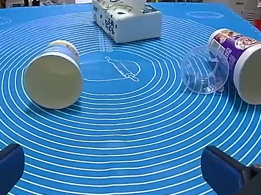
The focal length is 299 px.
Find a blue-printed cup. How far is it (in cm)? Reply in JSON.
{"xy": [55, 75], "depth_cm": 32.8}
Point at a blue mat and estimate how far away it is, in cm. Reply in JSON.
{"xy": [114, 136], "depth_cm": 30.8}
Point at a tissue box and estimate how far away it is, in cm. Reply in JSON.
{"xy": [127, 17], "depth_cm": 48.7}
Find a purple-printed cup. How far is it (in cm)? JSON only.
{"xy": [254, 66], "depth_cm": 32.8}
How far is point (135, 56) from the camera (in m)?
0.468
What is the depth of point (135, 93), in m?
0.379
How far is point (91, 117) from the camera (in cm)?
33.5
